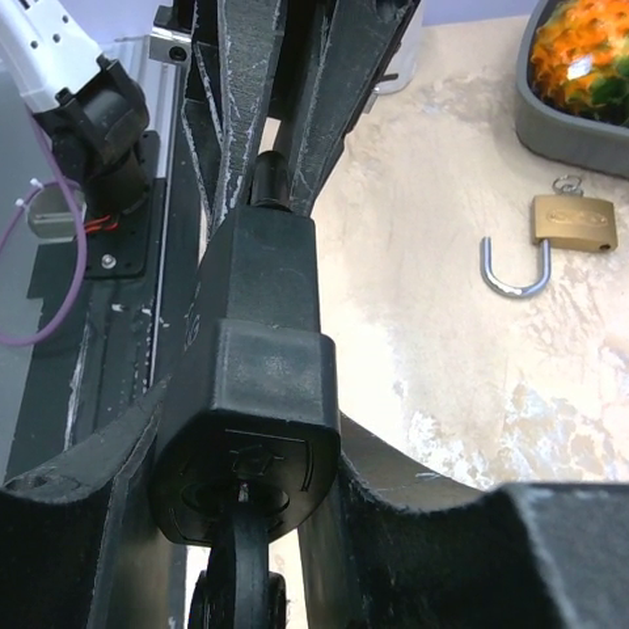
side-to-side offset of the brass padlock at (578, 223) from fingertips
Close to 30.1 cm right.
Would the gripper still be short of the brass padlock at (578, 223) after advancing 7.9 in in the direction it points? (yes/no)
yes
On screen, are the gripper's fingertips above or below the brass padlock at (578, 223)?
In the image, the gripper's fingertips are below the brass padlock at (578, 223).
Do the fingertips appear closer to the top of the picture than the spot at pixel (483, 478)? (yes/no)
Yes.
